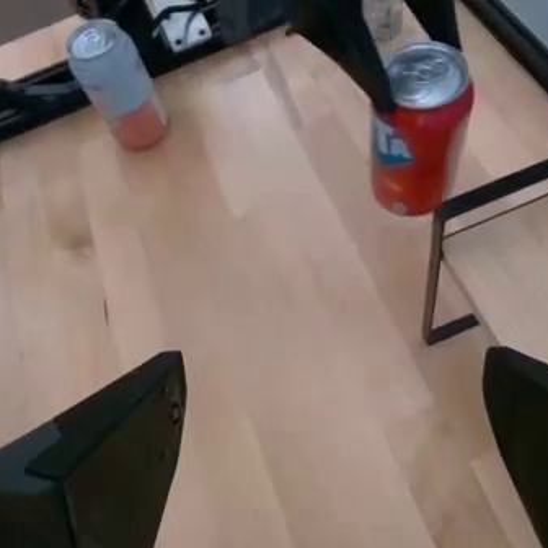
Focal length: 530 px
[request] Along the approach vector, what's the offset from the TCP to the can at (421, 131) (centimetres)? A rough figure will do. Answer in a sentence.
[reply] Moving straight along its axis, the tool tip reaches the level of the can at (421, 131) after 24 centimetres.
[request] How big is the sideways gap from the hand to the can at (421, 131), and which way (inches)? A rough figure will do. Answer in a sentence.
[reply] The side-to-side move that centers the gripper on the can at (421, 131) is 3 inches right.
